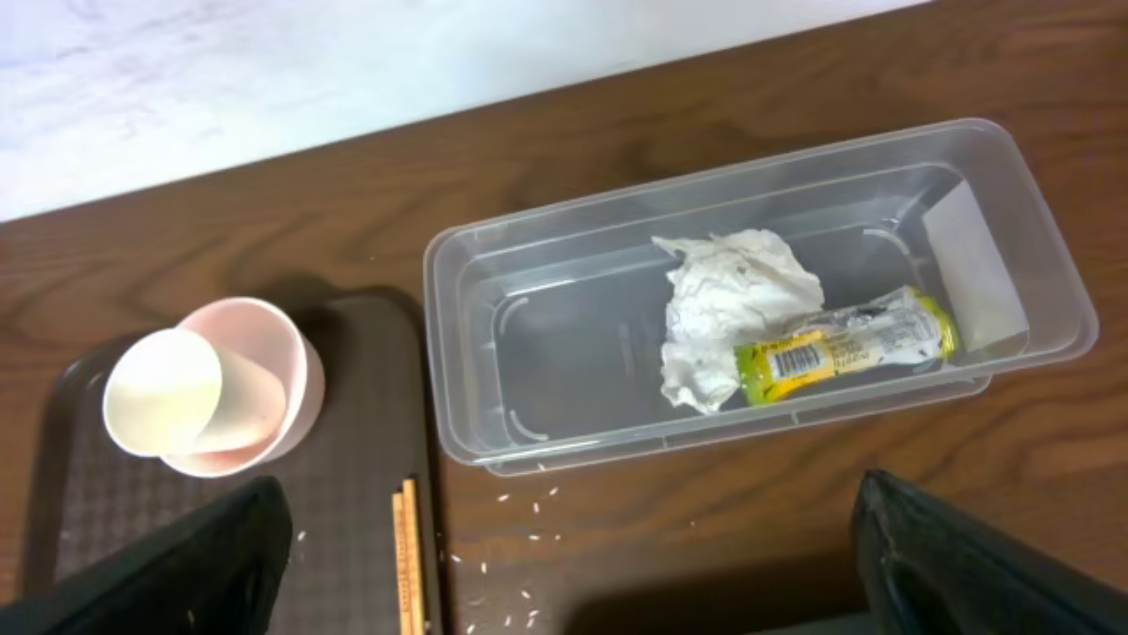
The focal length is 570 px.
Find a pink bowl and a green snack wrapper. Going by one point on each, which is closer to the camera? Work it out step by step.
Pink bowl: pixel (274, 360), depth ~ 40.0 cm
Green snack wrapper: pixel (846, 339), depth ~ 34.1 cm
Comparison: 34.1 < 40.0
Closer: green snack wrapper
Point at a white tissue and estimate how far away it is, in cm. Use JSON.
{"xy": [732, 309], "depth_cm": 36.5}
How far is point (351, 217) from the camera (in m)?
0.458
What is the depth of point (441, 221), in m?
0.445
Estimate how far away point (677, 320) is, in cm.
37.5
